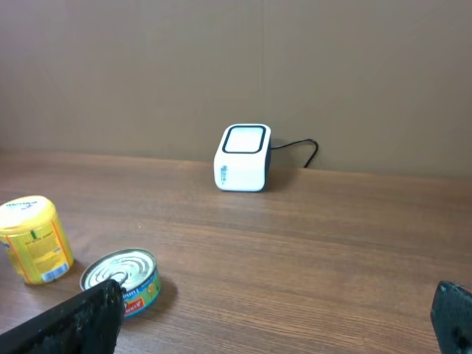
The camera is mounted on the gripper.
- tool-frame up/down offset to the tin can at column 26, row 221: down: 4 in
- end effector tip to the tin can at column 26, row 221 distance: 14 in
